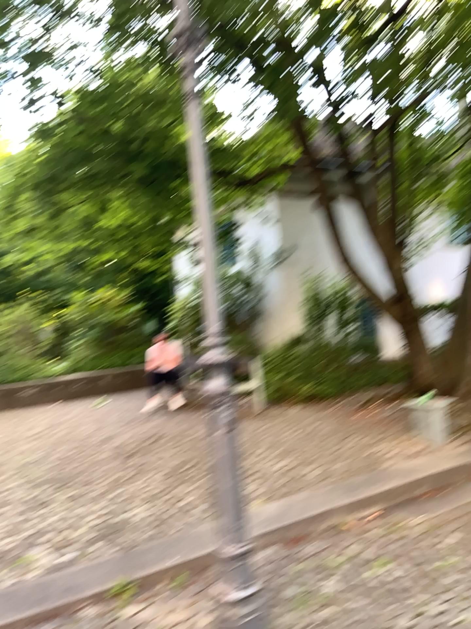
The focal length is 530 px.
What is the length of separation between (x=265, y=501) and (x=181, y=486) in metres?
0.73

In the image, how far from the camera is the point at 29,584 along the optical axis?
2691 mm

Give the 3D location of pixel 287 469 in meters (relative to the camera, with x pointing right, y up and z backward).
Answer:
(0.45, -1.38, -4.50)

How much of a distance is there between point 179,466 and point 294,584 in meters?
2.10

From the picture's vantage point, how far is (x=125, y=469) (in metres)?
4.70

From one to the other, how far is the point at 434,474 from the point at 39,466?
3.58 metres

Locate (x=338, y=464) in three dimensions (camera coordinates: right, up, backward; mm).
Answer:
(908, -1365, -4582)

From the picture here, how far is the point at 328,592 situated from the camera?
104 inches

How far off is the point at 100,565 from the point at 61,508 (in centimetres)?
105

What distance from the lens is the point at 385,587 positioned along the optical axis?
267 cm

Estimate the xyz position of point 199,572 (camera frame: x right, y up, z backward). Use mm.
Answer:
(-196, -1449, -2879)

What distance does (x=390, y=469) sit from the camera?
4422mm

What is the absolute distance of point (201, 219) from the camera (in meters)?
2.19

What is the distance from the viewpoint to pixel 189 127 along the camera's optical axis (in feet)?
7.02

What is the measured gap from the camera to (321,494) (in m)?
3.91

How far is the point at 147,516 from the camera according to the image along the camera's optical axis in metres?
3.57
